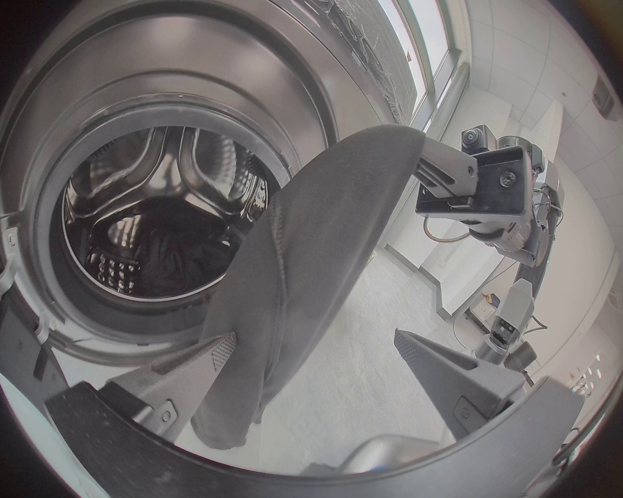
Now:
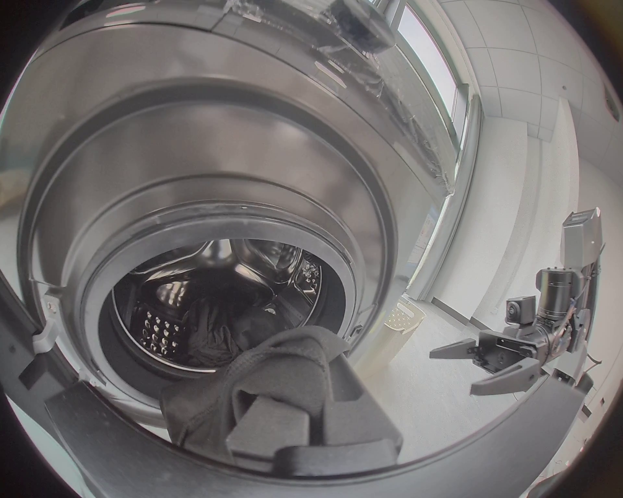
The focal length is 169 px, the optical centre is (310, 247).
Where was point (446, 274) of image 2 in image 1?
[401, 223]
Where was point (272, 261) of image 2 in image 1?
[224, 190]
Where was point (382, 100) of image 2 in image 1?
[330, 17]
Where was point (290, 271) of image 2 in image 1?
[243, 202]
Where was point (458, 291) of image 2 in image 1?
[410, 240]
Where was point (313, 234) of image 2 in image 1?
[248, 128]
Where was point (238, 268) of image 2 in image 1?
[188, 198]
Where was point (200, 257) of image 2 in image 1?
[149, 188]
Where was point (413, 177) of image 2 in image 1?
[361, 95]
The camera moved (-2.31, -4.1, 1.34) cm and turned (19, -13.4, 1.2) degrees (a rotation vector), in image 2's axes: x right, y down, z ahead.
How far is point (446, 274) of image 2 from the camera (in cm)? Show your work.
Same point in image 1: (401, 223)
Lens distortion: too large to triangulate
Depth by eye: about 178.6 cm
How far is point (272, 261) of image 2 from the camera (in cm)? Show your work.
Same point in image 1: (224, 190)
Lens distortion: too large to triangulate
Depth by eye: about 47.6 cm
